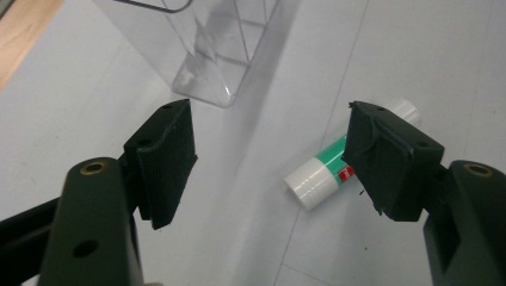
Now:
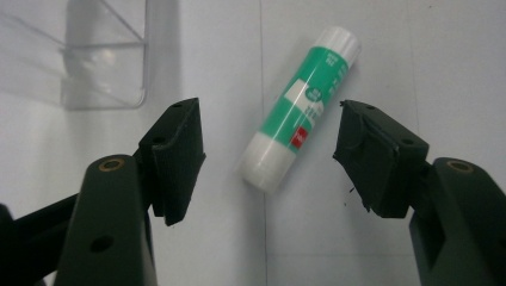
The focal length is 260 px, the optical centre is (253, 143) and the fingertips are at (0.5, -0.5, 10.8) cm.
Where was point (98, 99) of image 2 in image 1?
[198, 91]
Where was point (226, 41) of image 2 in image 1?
[310, 83]
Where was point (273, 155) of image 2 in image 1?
[321, 177]
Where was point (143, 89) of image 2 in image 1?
[234, 96]
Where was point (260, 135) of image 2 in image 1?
[315, 159]
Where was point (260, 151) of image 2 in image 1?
[312, 171]
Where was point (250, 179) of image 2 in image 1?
[294, 190]
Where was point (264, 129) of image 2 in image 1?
[319, 157]
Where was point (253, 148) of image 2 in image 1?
[306, 167]
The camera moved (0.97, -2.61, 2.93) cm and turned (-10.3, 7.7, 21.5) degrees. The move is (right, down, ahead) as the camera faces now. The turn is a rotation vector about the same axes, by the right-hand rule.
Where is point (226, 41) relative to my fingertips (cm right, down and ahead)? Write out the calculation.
In image 1: (310, 83)
Lens distortion: small
Corrected for the turn = (310, 83) rotated by (10.3, -7.7, -21.5) degrees = (241, 22)
Parallax in y = 22 - 41 = -19 px
Pixels from centre = 22 - 143 = -121 px
Depth = (focal length * move down - pixels from centre * move ahead) / parallax = (260 * (-2.61) - (-121) * 2.93) / (-19) = (-678.6 - (-354.53)) / (-19) = -324.07 / (-19) = 17.1 cm
Right of the camera = (x - centre x) * depth / focal length = (226 - 253) * 17.1 / 260 = -1.8 cm
Down from the camera = (y - centre y) * depth / focal length = (41 - 143) * 17.1 / 260 = -6.7 cm
Offset = (right, down, depth) - fingertips = (-1.8, -6.7, 17.1) - (0.5, -0.5, 10.8) = (-2.3, -6.2, 6.3) cm
If I closed now, would that point be between the fingertips? no
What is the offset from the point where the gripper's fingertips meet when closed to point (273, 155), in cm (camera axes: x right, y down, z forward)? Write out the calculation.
In image 1: (321, 177)
Lens distortion: small
Corrected for the turn = (321, 177) rotated by (10.3, -7.7, -21.5) degrees = (284, 111)
Parallax in y = 111 - 155 = -44 px
Pixels from centre = 111 - 143 = -32 px
Depth = (focal length * move down - pixels from centre * move ahead) / parallax = (260 * (-2.61) - (-32) * 2.93) / (-44) = (-678.6 - (-93.76)) / (-44) = -584.84 / (-44) = 13.3 cm
Right of the camera = (x - centre x) * depth / focal length = (273 - 253) * 13.3 / 260 = 1.0 cm
Down from the camera = (y - centre y) * depth / focal length = (155 - 143) * 13.3 / 260 = 0.6 cm
Offset = (right, down, depth) - fingertips = (1.0, 0.6, 13.3) - (0.5, -0.5, 10.8) = (0.5, 1.1, 2.5) cm
If I closed now, would that point be between the fingertips? no
